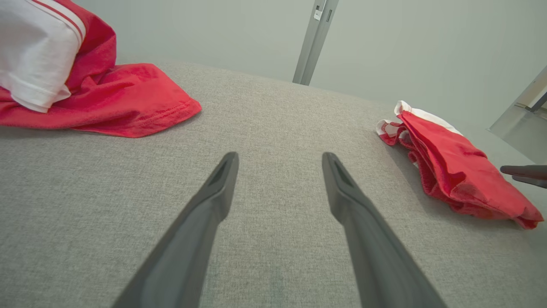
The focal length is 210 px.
Q1. What's the z-distance of the spot at pixel (380, 239) from the camera? I need it in centimeters.
A1. 6.3 centimeters

Q2. quick q: the spot at pixel (296, 246) farther from cam than the spot at pixel (429, 245)?
A2. no

Q3. I'm trying to figure out how much farther back the spot at pixel (487, 42) is than the spot at pixel (110, 160). Any idea? I need it in centimeters.
A3. 53.7 centimeters

